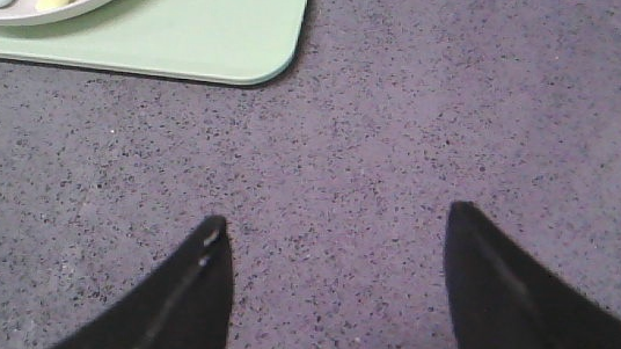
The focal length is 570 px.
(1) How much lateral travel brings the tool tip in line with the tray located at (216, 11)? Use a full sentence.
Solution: The sideways correction needed to align the end effector with the tray located at (216, 11) is 9.4 cm left.
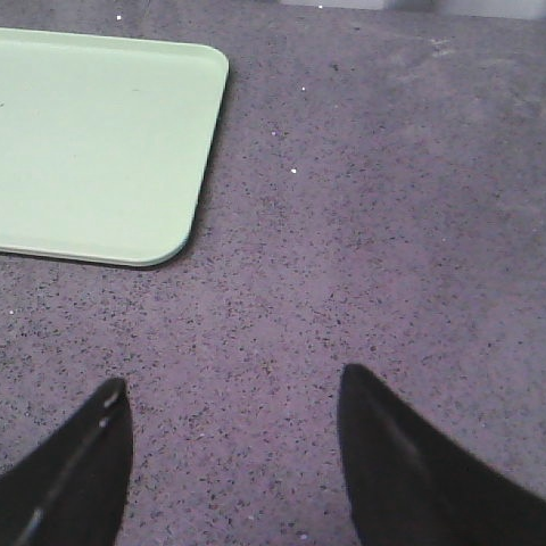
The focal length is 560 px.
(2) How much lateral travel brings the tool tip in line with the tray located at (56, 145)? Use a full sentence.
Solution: The sideways correction needed to align the end effector with the tray located at (56, 145) is 15.0 cm left.
